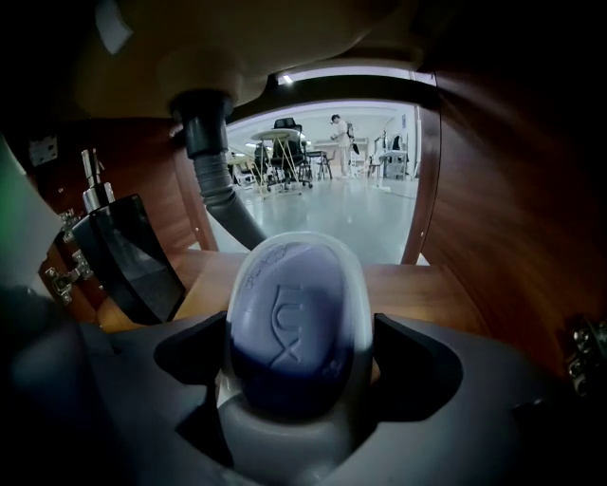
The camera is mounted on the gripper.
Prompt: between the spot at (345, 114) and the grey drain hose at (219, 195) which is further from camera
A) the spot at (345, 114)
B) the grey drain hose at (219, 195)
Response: A

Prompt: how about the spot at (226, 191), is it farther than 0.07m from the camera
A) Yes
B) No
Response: A

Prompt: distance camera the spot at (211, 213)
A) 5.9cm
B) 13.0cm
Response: B

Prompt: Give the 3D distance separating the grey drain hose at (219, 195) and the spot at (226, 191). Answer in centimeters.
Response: 0.7cm

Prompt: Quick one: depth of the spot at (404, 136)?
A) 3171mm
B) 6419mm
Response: A

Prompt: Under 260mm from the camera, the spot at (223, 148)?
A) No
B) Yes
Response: B

